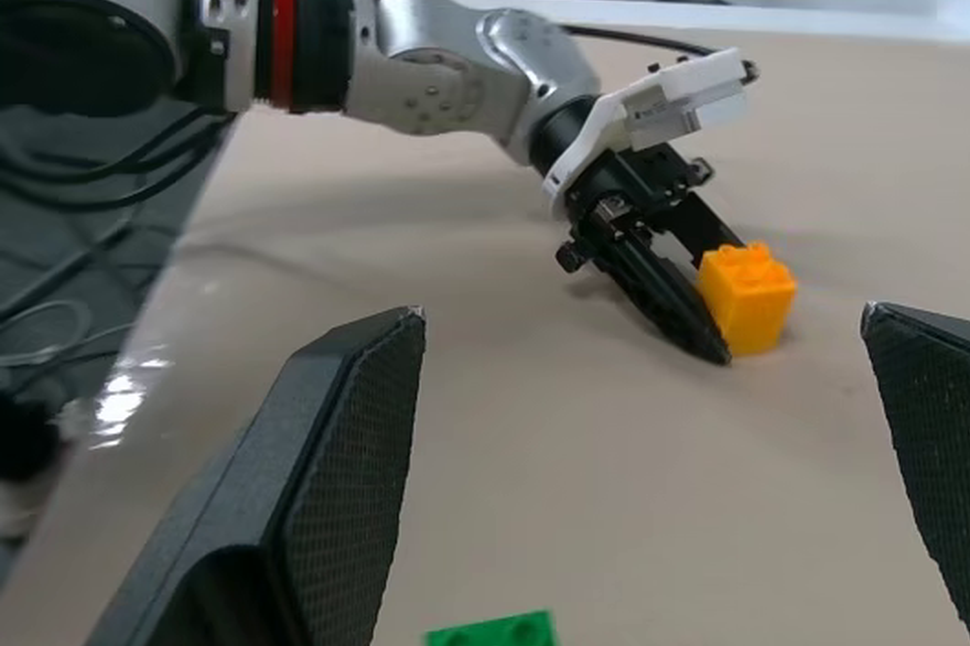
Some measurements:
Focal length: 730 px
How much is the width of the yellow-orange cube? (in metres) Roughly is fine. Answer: 0.04 m
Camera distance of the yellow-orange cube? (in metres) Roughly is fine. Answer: 0.32 m
